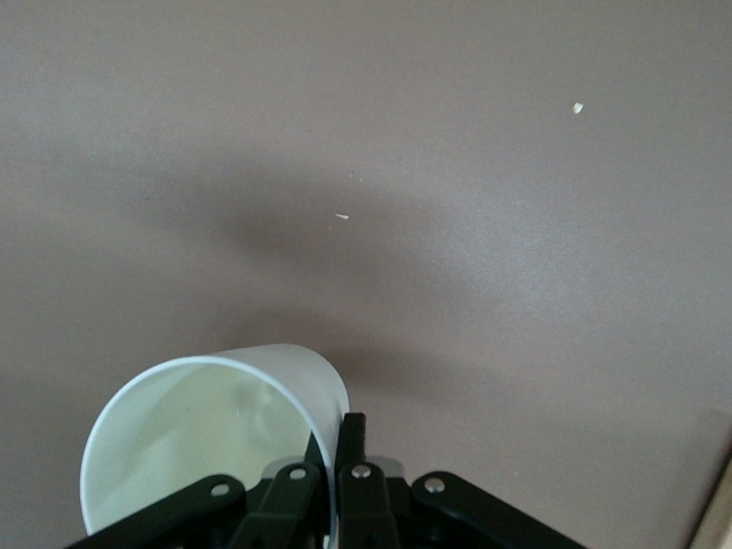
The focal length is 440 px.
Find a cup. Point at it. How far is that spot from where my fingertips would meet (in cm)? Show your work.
Where the fingertips would meet: pixel (339, 437), depth ≈ 16.4 cm
Cup: pixel (230, 412), depth ≈ 20.4 cm
Ahead = object depth - fingertip depth = 20.4 - 16.4 = 4.0 cm
Right of the fingertips ≈ -5.3 cm
Down from the fingertips ≈ 0.3 cm
Distance = √(ahead² + right² + down²) = √(4.0² + (-5.3)² + 0.3²) = 6.6 cm
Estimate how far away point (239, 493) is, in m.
0.109
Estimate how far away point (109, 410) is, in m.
0.138
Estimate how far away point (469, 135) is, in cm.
21.8
